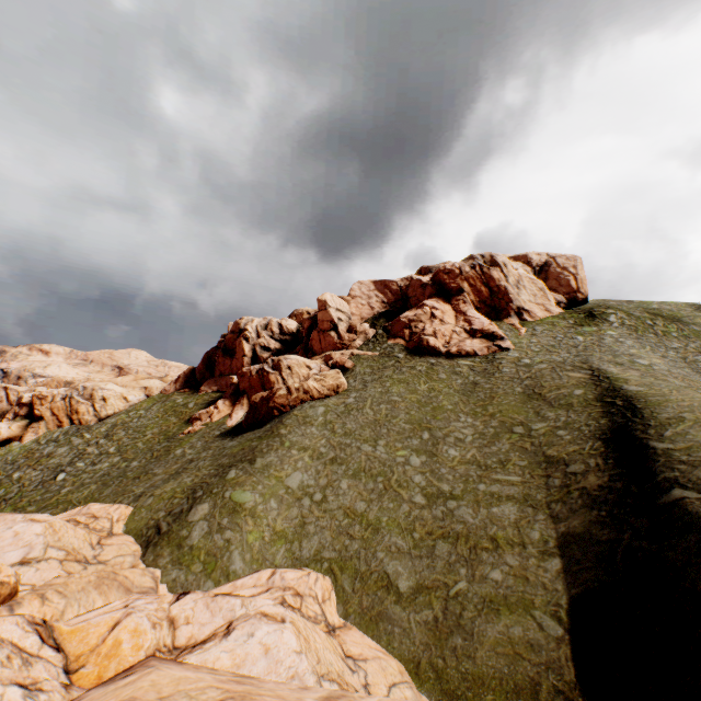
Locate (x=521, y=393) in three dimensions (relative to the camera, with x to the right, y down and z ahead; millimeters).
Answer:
(15803, 3989, 32312)

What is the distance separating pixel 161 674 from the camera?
7633 millimetres

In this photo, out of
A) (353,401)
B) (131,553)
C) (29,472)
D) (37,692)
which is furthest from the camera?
(29,472)

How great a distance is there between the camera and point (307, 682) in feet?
34.6

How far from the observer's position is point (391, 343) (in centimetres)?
4675

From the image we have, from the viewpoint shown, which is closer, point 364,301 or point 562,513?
point 562,513

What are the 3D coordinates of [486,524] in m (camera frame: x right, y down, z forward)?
(7.57, 9.64, 19.47)

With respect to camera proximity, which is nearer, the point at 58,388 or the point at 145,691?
the point at 145,691

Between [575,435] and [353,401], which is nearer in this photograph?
[575,435]

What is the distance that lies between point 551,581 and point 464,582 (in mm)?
3704

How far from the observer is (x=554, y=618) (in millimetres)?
13859

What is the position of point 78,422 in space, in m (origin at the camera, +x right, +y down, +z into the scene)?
(-38.44, 10.13, 49.50)

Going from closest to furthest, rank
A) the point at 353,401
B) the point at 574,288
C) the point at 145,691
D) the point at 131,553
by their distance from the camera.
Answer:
the point at 145,691, the point at 131,553, the point at 353,401, the point at 574,288

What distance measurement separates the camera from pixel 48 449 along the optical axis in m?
43.6

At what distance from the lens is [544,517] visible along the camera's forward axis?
18.9 m

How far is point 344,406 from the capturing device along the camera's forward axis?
111ft

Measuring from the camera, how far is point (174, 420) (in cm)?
4594

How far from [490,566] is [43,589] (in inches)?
725

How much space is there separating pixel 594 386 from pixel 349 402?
69.6 ft

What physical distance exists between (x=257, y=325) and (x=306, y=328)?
8.94m

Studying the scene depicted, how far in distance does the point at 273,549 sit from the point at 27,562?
37.7 ft

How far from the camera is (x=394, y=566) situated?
60.0 ft

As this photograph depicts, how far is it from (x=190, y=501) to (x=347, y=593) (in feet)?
41.7
